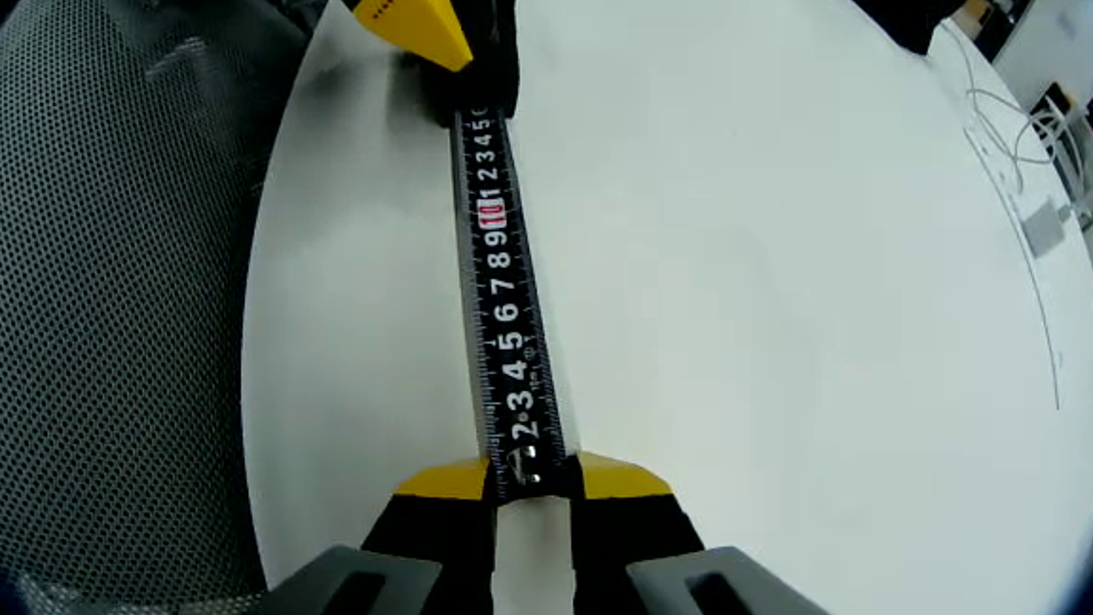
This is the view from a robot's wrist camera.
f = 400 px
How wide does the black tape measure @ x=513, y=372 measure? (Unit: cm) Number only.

2.4

